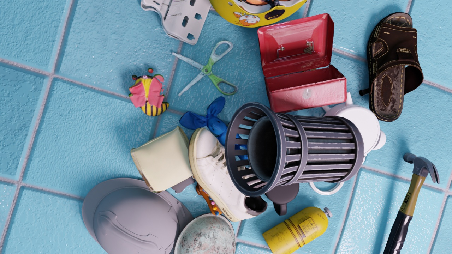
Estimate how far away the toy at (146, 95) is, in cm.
71.1
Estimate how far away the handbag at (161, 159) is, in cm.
69.8
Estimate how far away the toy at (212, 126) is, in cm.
72.4
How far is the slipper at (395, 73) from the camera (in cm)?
74.6
